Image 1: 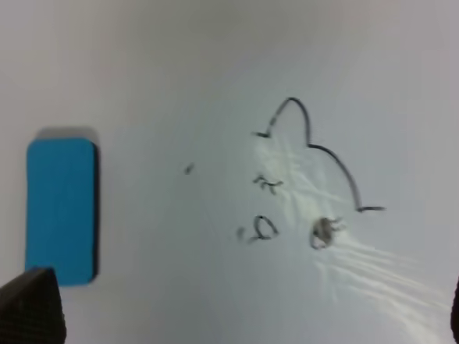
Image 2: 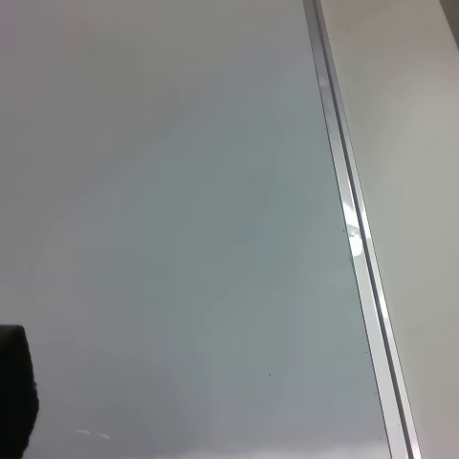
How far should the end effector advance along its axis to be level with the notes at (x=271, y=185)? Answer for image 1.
221 mm
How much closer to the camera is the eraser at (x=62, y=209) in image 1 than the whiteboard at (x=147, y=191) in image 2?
156 mm
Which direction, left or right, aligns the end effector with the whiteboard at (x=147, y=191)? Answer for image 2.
Left
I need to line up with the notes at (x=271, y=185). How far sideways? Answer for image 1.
Right: 19 mm
